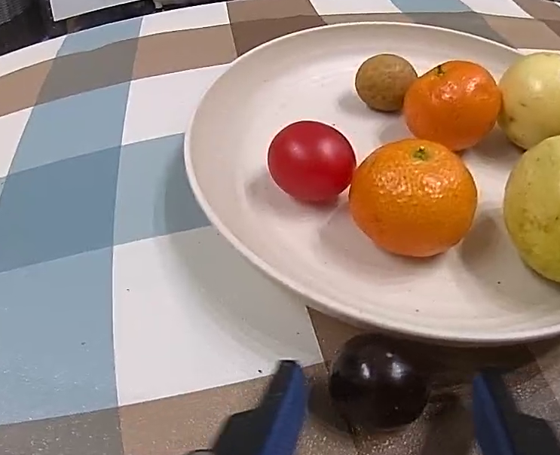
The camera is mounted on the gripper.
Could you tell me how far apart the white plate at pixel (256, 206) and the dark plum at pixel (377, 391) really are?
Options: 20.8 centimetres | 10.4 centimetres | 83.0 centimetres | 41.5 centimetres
10.4 centimetres
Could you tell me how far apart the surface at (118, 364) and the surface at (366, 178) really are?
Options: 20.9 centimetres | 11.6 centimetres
11.6 centimetres
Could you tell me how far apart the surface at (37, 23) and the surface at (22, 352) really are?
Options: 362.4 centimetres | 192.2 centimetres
192.2 centimetres
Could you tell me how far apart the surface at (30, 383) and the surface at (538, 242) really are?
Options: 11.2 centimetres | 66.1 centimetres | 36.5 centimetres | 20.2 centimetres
20.2 centimetres
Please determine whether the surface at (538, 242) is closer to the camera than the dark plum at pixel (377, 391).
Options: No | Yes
No
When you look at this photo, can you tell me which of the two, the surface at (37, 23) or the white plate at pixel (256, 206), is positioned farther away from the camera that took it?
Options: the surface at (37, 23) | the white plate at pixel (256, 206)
the surface at (37, 23)
